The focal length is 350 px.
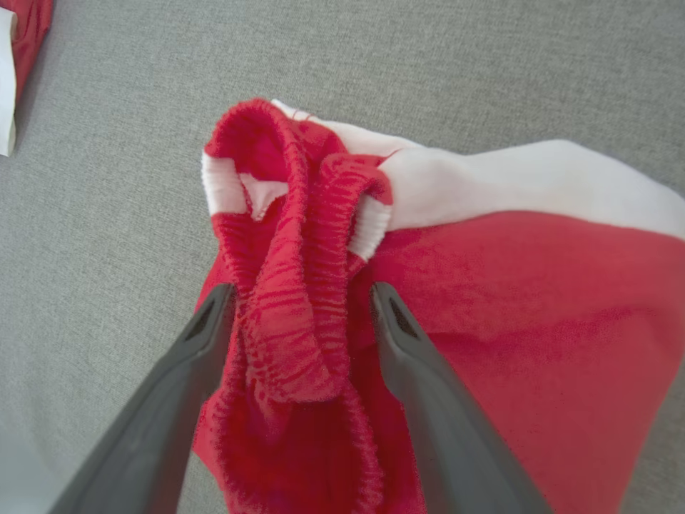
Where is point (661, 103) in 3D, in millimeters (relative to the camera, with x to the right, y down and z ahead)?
(108, -52, 122)

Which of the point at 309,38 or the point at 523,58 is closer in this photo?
the point at 523,58

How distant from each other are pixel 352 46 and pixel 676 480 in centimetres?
19.6

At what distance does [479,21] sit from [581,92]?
4.8 centimetres

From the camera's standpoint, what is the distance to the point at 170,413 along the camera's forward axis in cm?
6.2

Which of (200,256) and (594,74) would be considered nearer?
(594,74)

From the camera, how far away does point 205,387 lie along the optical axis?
74 mm

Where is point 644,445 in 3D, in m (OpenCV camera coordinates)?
(0.097, 0.060, 0.115)

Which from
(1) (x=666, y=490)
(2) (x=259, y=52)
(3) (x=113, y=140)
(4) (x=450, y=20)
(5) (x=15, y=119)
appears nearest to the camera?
(1) (x=666, y=490)

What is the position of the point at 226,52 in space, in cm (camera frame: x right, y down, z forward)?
(-5.8, -10.3, 17.0)

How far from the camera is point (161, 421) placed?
6.0 cm

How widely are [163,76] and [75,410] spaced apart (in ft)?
0.659

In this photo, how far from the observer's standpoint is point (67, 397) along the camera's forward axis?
0.196 meters

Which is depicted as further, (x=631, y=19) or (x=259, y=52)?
(x=259, y=52)

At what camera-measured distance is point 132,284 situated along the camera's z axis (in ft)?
0.578

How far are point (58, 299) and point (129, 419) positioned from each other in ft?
0.627

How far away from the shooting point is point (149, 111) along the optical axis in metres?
0.180

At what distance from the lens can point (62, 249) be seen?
0.195 meters

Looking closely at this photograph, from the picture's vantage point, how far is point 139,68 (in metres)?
0.186

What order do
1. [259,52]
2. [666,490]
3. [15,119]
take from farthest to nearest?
[15,119] > [259,52] > [666,490]

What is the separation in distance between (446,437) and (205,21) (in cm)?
21.3

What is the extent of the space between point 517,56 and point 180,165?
15.5 centimetres

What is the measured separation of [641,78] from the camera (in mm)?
125
